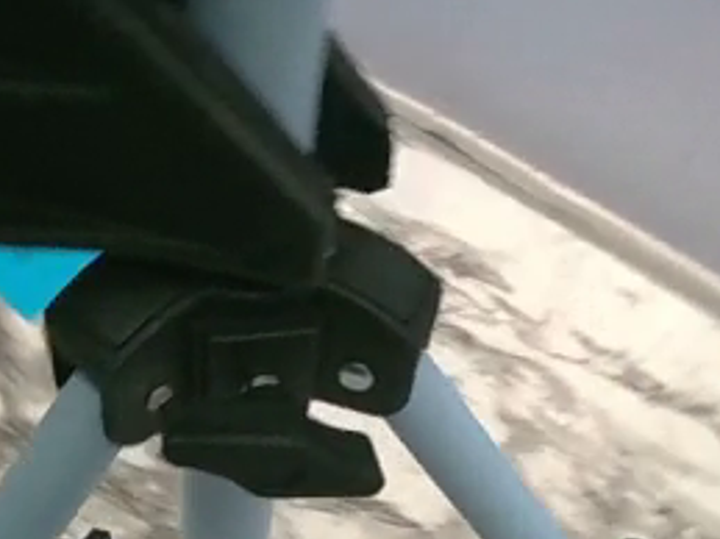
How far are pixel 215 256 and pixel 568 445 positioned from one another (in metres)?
0.37

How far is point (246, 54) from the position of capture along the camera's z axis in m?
0.15

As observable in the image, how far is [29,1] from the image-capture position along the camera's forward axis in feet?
0.46

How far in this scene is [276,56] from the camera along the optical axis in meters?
0.15

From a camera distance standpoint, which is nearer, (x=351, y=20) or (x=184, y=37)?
(x=184, y=37)

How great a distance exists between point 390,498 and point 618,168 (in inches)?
10.85

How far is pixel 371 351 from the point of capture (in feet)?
0.57

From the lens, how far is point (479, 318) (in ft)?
1.83

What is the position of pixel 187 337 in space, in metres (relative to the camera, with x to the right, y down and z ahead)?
(-0.026, 0.011, 0.167)

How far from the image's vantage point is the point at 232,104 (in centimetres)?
14.5

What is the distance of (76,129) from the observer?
0.15m

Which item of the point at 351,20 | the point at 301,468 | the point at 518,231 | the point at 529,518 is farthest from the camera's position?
the point at 351,20

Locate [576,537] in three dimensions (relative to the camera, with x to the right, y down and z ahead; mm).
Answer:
(93, 115, 454)

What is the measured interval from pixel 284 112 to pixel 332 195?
0.01 meters

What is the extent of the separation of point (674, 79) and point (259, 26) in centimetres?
48.7

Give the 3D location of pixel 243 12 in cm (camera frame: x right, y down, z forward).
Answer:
(-1.5, -3.2, 14.5)

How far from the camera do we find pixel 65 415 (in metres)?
0.17

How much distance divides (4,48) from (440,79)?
0.58 m

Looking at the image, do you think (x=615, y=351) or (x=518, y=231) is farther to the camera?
(x=518, y=231)

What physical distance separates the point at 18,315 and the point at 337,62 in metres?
0.39

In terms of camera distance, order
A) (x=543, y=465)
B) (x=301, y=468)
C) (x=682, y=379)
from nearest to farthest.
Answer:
(x=301, y=468)
(x=543, y=465)
(x=682, y=379)

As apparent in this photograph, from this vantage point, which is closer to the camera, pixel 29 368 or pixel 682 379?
pixel 29 368

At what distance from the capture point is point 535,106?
66.4 centimetres
